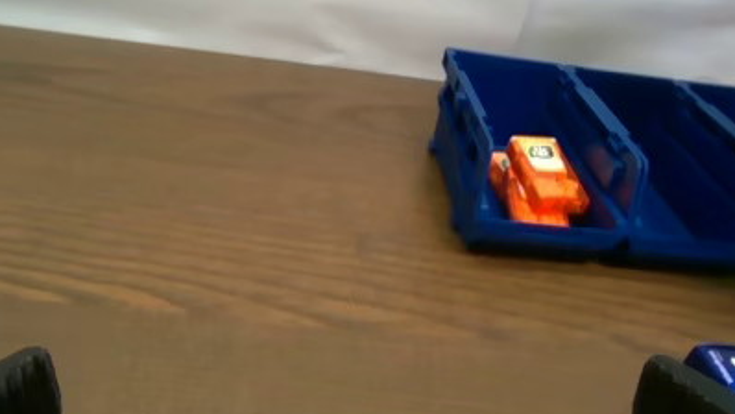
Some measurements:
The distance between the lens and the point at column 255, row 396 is 11 in.
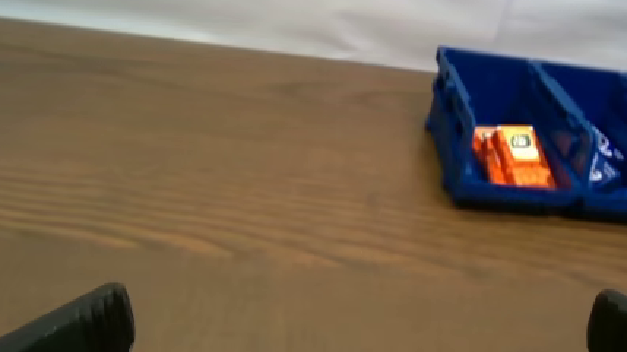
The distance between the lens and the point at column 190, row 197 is 15 in.
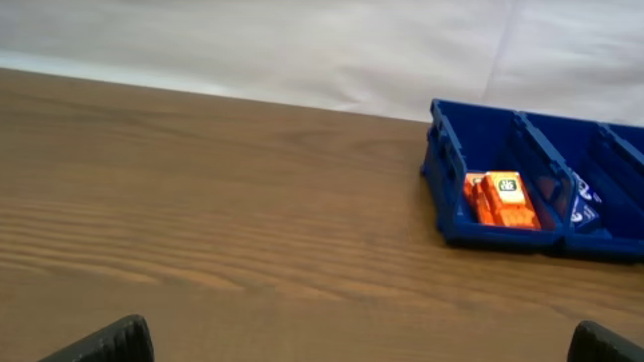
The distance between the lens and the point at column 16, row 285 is 12 in.
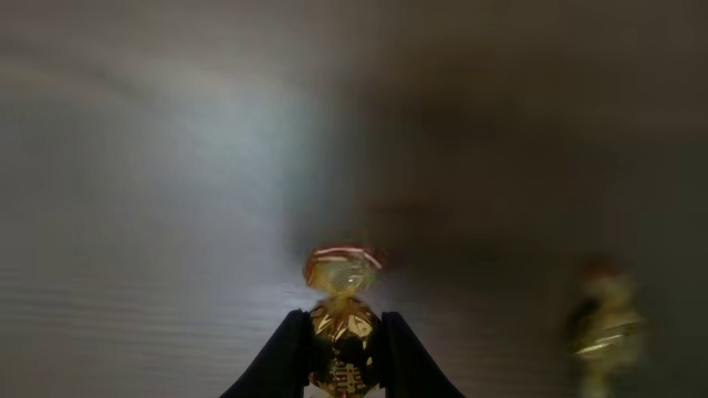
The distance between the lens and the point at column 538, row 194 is 5 in.
